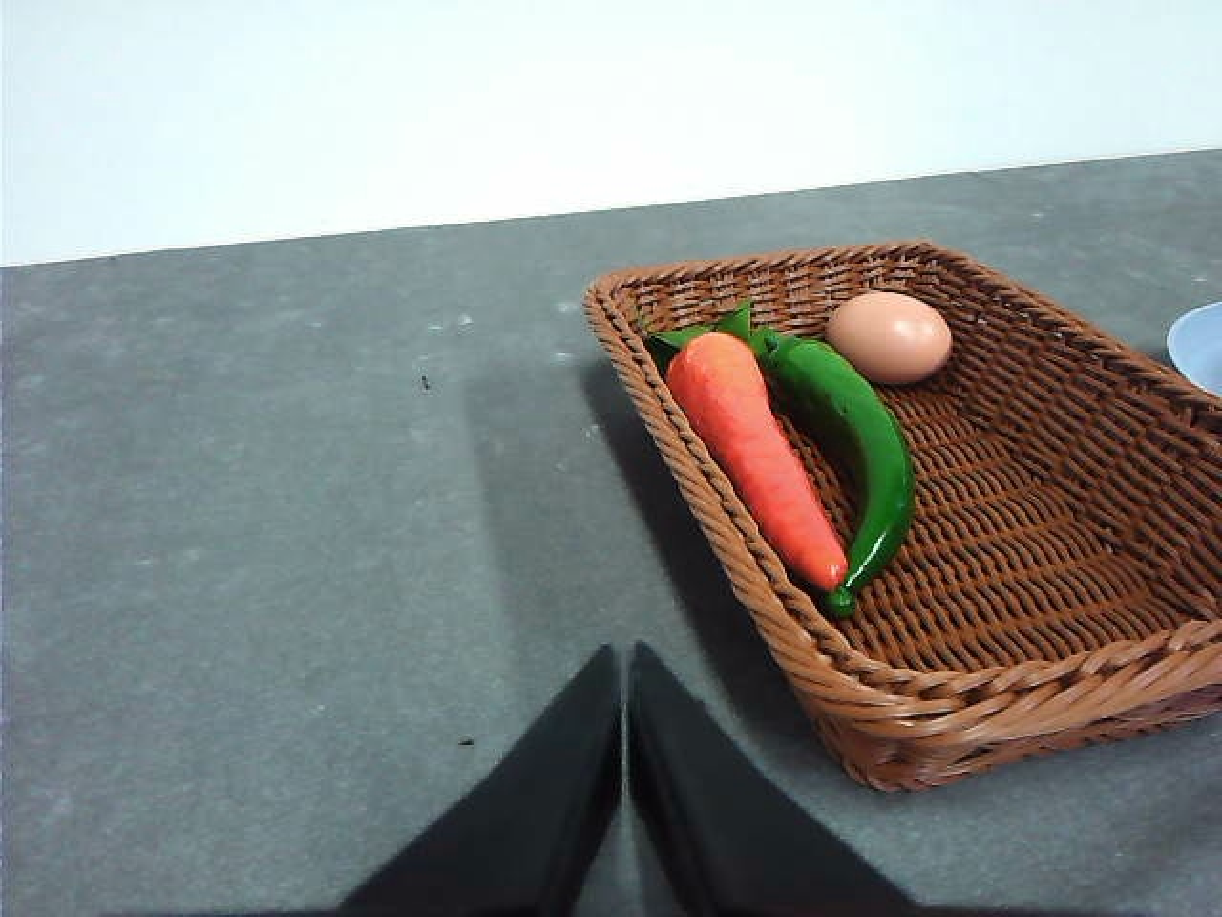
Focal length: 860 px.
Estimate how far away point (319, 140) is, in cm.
66.9
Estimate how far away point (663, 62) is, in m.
0.702
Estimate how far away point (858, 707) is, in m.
0.195
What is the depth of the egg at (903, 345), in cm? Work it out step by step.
Real span: about 5.4 cm
Edges: (852, 298), (933, 373)
Apparent span = sqrt((933 - 852)^2 + (373 - 298)^2) = 110 px
Distance from the camera = focal length * real span / apparent span = 860 * 5.4 / 110 = 42.2 cm
